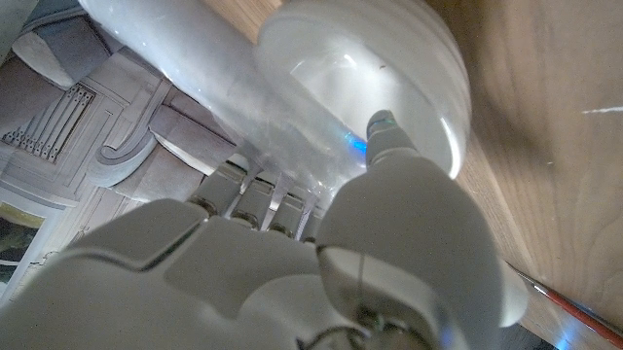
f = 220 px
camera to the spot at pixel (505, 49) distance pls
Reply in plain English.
Depth: 10.6 cm.
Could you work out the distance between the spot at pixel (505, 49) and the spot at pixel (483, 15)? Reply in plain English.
2.0 cm
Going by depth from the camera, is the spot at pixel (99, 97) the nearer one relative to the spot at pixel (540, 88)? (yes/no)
No.
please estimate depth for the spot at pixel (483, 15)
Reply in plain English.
Somewhere near 10.0 cm.
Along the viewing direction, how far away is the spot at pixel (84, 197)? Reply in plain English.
I'd estimate 55.9 cm.
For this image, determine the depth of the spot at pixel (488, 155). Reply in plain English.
Its depth is about 17.3 cm.
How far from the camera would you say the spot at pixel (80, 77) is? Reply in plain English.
The depth is 49.4 cm.
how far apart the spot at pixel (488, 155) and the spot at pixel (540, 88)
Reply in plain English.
Looks like 7.1 cm.
